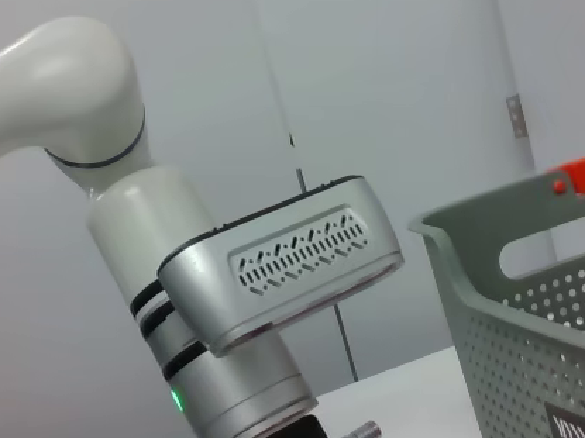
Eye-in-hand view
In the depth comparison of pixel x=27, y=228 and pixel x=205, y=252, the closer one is pixel x=205, y=252.
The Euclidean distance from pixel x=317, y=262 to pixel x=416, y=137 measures 22.7 inches.
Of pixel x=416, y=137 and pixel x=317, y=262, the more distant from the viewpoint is pixel x=416, y=137.
